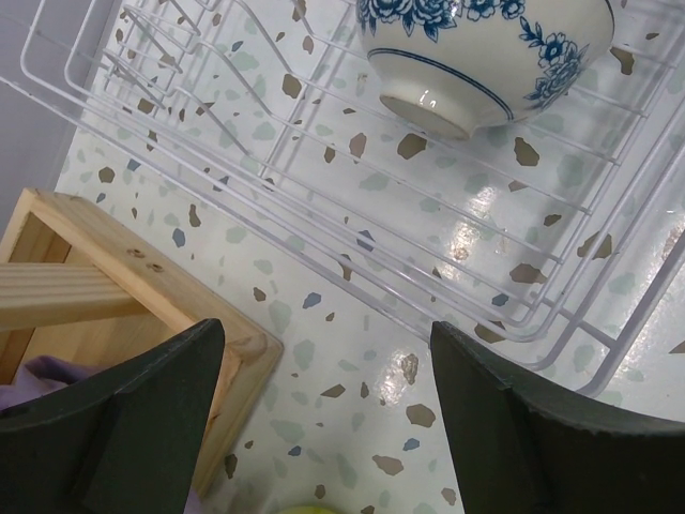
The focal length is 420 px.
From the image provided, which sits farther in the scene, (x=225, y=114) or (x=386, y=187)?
(x=225, y=114)

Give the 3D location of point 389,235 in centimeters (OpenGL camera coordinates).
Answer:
(2.7, 1.7, -28.0)

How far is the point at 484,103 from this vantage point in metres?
0.173

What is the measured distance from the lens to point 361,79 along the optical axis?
29.0 centimetres

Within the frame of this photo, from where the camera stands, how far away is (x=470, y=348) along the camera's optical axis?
0.114 m

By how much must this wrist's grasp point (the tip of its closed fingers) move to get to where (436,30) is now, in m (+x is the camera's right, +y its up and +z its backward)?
(0.041, 0.111, -0.008)

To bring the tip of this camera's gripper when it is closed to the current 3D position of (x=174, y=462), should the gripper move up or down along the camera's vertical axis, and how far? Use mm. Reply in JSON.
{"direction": "down", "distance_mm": 28}

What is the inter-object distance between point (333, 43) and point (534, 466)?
29.8cm

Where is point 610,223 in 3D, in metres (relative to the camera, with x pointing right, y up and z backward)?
(0.149, 0.021, -0.236)

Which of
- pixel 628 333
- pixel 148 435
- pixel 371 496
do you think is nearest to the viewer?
pixel 148 435

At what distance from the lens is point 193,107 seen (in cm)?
33.6

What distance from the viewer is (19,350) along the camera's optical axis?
1.223 ft

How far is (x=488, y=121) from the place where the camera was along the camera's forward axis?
18.7 cm

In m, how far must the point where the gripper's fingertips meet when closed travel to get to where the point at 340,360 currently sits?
0.147

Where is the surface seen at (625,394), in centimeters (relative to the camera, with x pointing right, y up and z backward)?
(15.6, -7.6, -23.2)

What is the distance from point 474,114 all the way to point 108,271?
0.848 feet

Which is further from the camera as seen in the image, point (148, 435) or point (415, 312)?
point (415, 312)

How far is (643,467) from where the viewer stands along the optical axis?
4.8cm

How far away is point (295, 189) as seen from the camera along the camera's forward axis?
0.999 ft

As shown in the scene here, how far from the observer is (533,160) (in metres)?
0.252

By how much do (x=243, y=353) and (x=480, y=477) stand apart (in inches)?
7.34

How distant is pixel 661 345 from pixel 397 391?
15.4 cm

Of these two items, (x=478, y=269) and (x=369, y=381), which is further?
(x=369, y=381)

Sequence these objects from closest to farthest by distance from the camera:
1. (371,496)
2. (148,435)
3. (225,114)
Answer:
(148,435) → (371,496) → (225,114)

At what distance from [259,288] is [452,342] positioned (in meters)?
0.212

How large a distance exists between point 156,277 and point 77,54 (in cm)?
24.0

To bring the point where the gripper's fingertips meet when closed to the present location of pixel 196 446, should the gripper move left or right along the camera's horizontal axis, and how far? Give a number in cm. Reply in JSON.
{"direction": "left", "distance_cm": 3.7}
